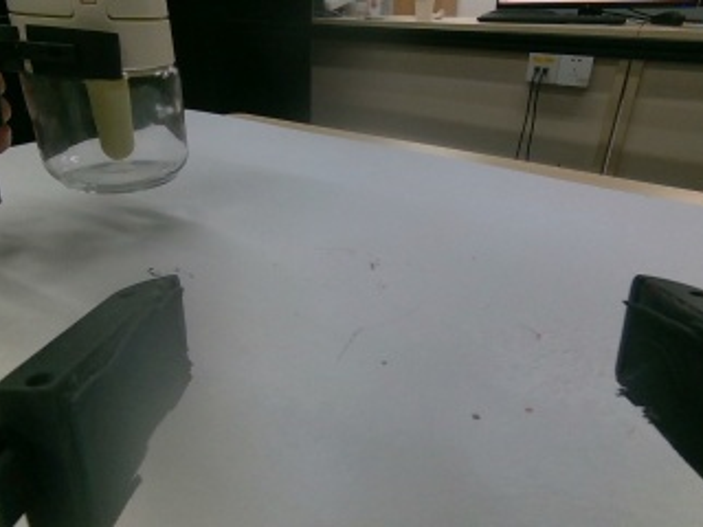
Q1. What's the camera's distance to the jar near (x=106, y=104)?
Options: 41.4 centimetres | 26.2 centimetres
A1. 26.2 centimetres

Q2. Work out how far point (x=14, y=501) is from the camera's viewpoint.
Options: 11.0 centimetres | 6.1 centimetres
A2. 6.1 centimetres

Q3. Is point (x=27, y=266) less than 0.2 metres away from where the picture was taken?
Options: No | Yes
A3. No

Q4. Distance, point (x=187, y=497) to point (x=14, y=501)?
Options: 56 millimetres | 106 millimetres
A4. 106 millimetres

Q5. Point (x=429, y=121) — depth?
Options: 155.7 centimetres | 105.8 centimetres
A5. 155.7 centimetres

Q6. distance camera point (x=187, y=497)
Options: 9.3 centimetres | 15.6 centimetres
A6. 15.6 centimetres

